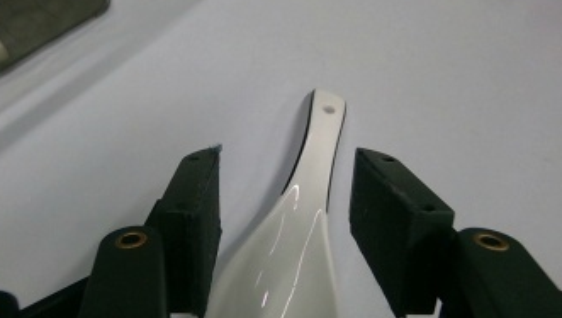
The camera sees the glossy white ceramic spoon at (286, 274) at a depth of 11.7 cm.
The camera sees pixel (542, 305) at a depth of 5.4 cm.
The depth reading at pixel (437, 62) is 21.8 cm.
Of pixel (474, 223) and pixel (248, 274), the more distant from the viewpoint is pixel (474, 223).
